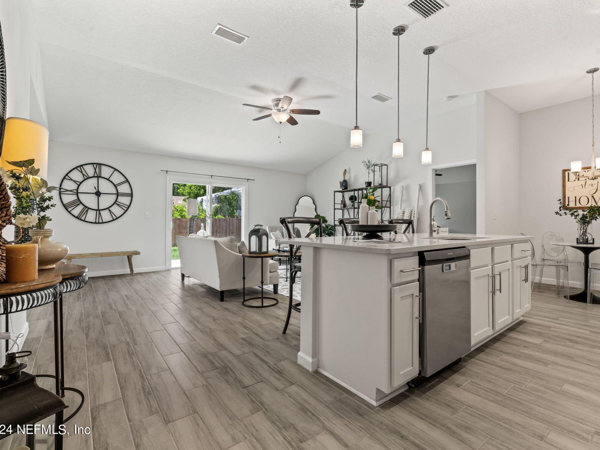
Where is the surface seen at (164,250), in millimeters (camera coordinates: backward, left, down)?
(-6669, 2905, 545)

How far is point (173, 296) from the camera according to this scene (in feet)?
14.0

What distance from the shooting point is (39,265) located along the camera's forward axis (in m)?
1.53

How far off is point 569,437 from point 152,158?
7.24 metres

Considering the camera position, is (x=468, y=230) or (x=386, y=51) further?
(x=468, y=230)

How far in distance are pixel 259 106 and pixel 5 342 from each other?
11.6ft

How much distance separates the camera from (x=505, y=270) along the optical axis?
8.49 ft

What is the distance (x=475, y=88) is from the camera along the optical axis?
4410 millimetres

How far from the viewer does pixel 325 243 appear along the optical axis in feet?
6.50

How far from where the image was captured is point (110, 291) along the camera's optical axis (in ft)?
15.3

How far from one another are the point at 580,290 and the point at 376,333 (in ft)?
15.6

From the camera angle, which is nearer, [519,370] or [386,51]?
[519,370]

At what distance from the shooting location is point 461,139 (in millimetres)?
5226

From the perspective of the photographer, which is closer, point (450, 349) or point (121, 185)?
point (450, 349)

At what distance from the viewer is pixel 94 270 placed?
19.3 ft

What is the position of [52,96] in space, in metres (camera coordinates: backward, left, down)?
(-4.59, 3.62, -1.88)

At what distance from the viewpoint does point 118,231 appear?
6152 mm

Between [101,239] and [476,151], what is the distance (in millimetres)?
6895

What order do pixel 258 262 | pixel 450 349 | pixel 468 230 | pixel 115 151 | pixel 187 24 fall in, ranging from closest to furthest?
pixel 450 349, pixel 187 24, pixel 258 262, pixel 115 151, pixel 468 230

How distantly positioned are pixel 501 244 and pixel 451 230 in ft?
18.6

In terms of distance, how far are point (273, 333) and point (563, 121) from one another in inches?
224

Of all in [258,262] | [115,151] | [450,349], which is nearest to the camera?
[450,349]

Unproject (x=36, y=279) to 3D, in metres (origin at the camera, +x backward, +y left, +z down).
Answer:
(-1.19, 0.99, 0.21)
